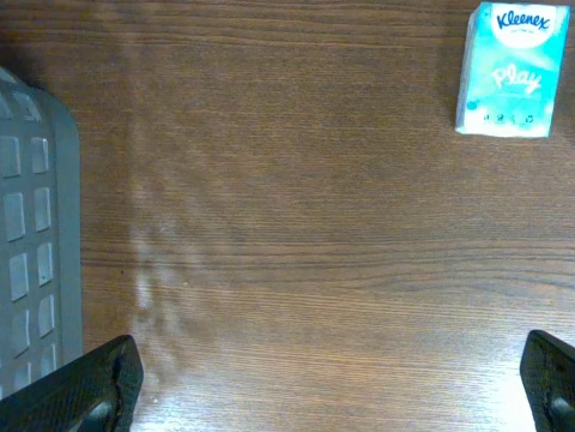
Looking at the wrist camera feed, what's the up/down separation between the Kleenex tissue pack at (518, 31) and the gripper's pointing line? Answer: Up: 70 millimeters.
Report the distance the Kleenex tissue pack at (518, 31) lies ahead of the fingertips along the gripper's heading. Answer: 181 millimeters.
To get my fingers lined up with the Kleenex tissue pack at (518, 31), which way and how far do I move sideways? Answer: Right: 108 millimeters.
